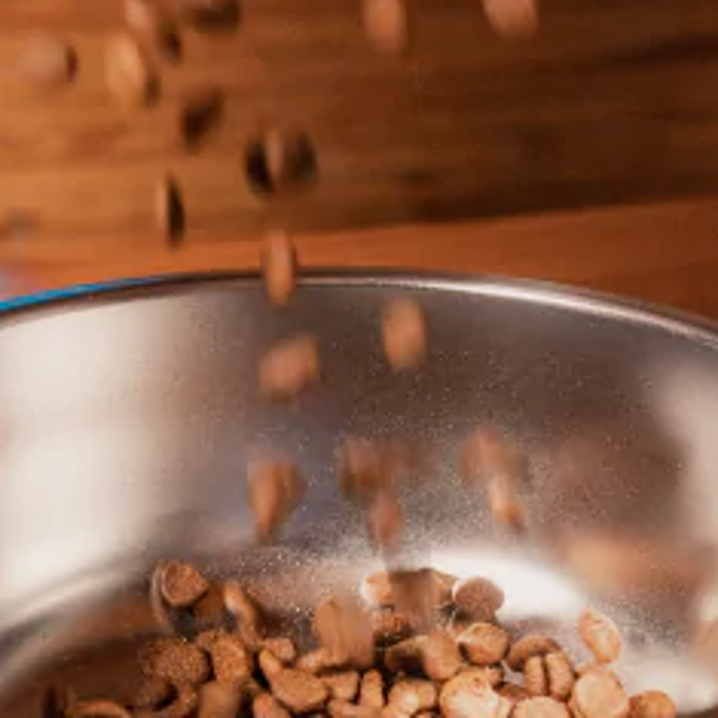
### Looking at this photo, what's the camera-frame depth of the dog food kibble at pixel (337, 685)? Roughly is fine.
Depth: 42 centimetres.

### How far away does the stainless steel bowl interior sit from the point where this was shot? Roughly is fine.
I'd say 43 centimetres.

